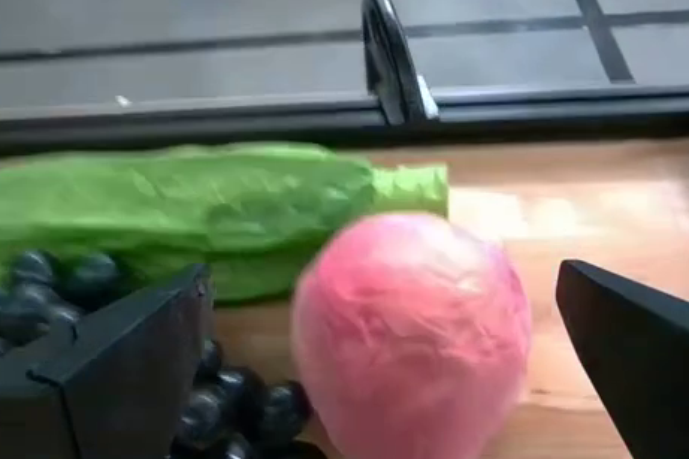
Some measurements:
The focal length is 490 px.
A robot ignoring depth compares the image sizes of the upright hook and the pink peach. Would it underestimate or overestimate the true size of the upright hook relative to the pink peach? Underestimate.
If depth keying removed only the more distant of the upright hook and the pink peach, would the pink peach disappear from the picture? No.
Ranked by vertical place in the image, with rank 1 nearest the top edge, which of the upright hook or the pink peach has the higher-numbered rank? The pink peach.
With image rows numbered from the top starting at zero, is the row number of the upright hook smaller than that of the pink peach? Yes.
